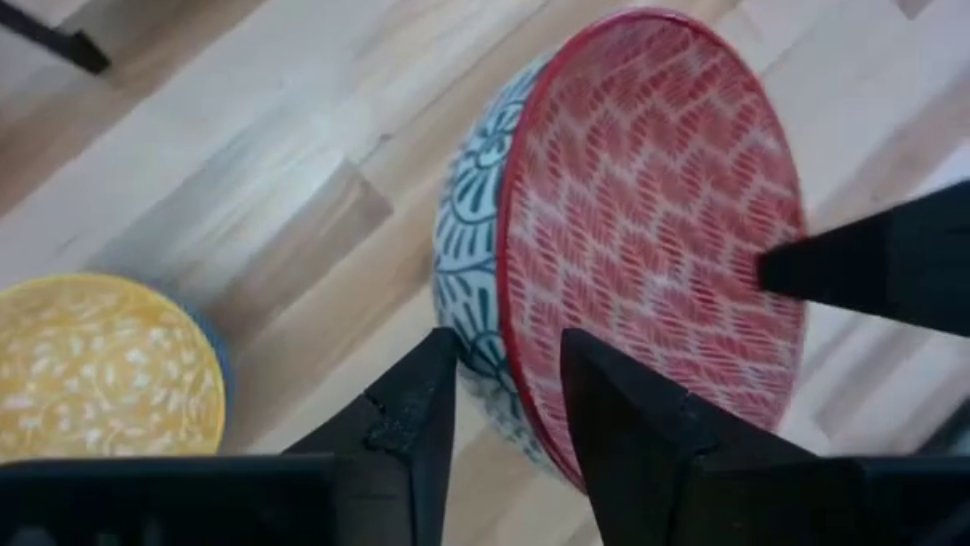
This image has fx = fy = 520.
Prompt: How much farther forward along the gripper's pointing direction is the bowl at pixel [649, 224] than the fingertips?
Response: 6.3 centimetres from the fingertips.

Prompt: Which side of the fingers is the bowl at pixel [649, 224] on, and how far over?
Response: That's 4.9 centimetres to the right.

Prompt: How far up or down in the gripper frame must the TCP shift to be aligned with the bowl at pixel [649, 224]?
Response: About 1.1 centimetres up.

